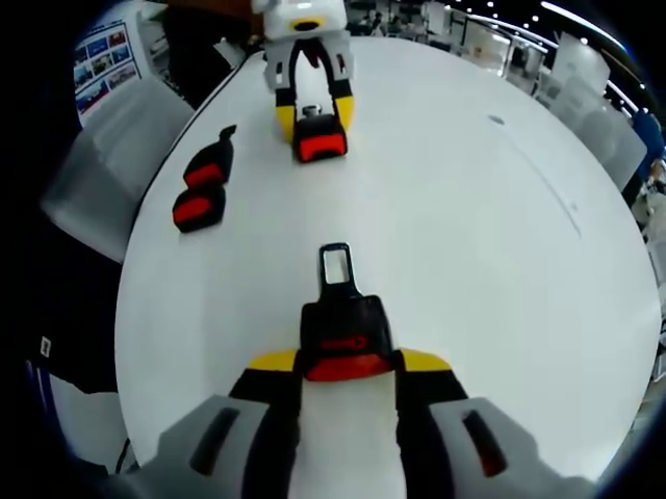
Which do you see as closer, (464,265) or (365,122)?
(464,265)

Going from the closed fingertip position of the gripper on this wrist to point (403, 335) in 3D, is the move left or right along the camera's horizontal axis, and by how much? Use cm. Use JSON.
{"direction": "right", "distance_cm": 3.6}

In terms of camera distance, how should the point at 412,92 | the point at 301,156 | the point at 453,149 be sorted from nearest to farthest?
the point at 301,156 → the point at 453,149 → the point at 412,92

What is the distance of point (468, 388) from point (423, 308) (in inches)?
2.66

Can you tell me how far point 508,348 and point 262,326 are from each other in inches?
7.04

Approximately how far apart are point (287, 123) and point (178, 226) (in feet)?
0.51

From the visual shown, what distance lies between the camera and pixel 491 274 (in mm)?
144

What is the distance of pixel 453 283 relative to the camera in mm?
143

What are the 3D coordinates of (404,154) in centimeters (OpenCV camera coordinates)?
(6.8, -10.8, 21.2)

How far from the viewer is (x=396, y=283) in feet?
0.48

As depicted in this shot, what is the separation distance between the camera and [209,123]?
1.020 feet

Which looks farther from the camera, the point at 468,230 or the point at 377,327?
the point at 468,230

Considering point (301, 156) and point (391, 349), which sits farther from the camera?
point (301, 156)

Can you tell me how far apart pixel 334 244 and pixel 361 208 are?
0.139ft

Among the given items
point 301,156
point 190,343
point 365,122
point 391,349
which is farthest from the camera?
point 365,122

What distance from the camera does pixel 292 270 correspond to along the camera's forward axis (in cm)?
15.6

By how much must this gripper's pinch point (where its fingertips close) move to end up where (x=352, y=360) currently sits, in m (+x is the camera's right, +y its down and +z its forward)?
(0.002, -0.008, -0.023)

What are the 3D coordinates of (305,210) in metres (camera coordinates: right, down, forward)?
(-0.030, -0.037, 0.181)

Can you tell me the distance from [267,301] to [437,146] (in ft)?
0.80

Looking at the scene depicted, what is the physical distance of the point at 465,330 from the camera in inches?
4.99

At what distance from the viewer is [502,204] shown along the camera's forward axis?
176 mm

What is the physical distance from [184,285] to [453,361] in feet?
0.71

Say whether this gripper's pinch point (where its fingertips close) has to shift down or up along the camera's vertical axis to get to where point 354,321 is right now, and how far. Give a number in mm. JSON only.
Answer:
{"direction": "up", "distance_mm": 25}

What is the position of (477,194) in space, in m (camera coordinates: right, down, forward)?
(0.135, -0.059, 0.182)

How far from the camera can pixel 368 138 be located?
22.9cm

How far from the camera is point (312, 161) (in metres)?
0.21

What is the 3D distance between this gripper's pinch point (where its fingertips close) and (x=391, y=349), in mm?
31
